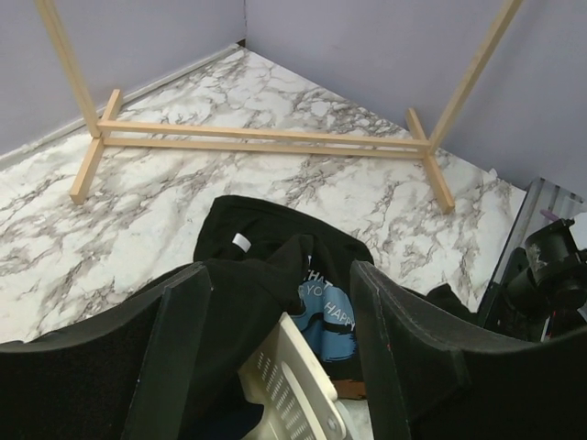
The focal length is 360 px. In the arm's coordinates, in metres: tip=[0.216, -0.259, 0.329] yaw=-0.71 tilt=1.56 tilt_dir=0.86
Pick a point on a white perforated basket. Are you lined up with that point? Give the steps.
White perforated basket: pixel (284, 378)
Where the gripper would land if it went straight down: (258, 415)
Error right in the image: about 0.019 m
Error up in the image: about 0.011 m
Image right, in the arm's axes = (cos(yaw), sin(yaw)) = (cos(-0.71), sin(-0.71)) = (0.758, -0.652)
Image up, in the arm's axes = (-sin(yaw), cos(yaw)) = (0.652, 0.758)
Move = error right * image right + error up * image up = 0.019 * (0.758, -0.652) + 0.011 * (0.652, 0.758) = (0.022, -0.004) m
Target = tip + move = (0.216, -0.259) + (0.022, -0.004) = (0.238, -0.263) m
Length of the move = sqrt(0.022^2 + (-0.004)^2) = 0.022 m
Lined up (within 0.02 m)? 0.022 >= 0.02, so no
